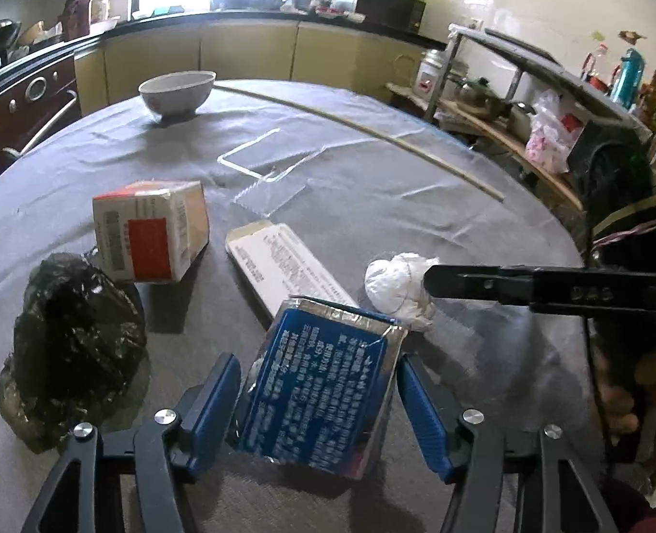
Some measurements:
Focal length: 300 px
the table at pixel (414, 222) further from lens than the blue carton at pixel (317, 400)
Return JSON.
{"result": true}
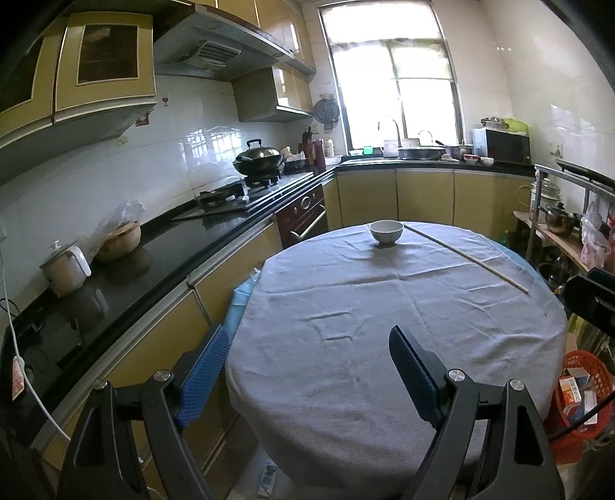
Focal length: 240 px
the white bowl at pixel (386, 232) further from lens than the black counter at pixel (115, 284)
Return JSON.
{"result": true}
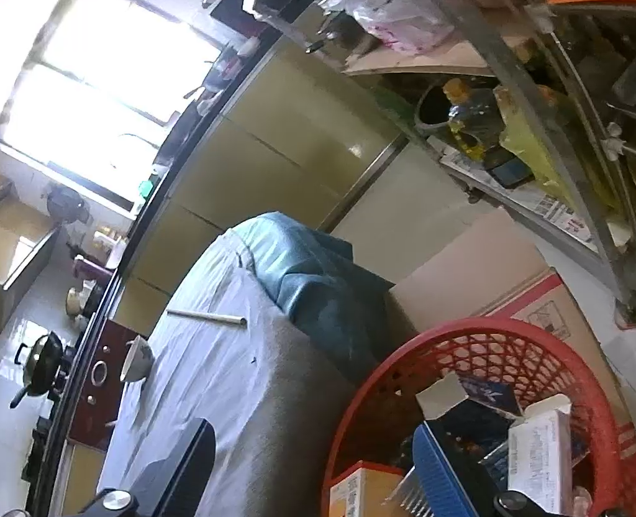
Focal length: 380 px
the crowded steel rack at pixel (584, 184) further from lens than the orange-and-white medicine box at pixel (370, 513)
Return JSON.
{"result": true}
